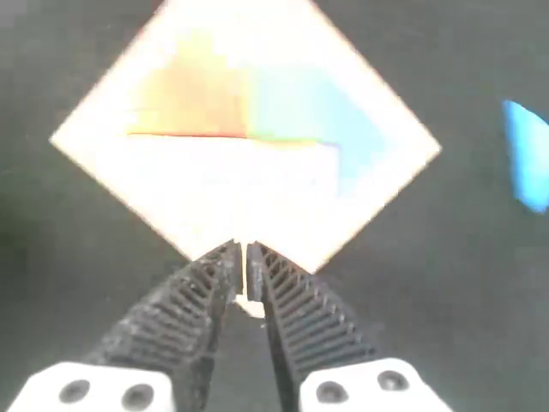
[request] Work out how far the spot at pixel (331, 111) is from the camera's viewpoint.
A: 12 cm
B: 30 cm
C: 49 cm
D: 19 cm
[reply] D: 19 cm
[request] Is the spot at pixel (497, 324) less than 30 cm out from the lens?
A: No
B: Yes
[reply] B: Yes
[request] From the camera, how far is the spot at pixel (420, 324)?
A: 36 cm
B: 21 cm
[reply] B: 21 cm
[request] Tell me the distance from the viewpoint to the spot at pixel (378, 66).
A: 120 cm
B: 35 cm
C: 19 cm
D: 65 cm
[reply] C: 19 cm
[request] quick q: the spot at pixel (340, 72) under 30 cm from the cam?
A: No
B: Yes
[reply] B: Yes
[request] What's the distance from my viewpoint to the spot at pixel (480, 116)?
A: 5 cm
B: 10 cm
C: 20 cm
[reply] C: 20 cm
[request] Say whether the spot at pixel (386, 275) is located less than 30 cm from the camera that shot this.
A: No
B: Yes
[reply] B: Yes
